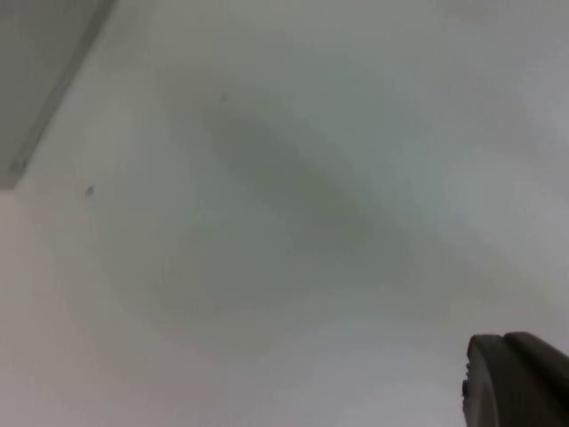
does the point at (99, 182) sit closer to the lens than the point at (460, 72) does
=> no
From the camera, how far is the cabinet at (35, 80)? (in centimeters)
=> The cabinet at (35, 80) sits about 23.8 cm away.
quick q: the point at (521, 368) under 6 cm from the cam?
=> no
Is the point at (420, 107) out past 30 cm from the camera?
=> no
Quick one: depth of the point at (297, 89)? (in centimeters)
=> That's 23.2 cm.
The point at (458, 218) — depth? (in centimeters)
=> About 22.6 cm from the camera.
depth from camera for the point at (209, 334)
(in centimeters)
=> Depth: 26.2 cm.
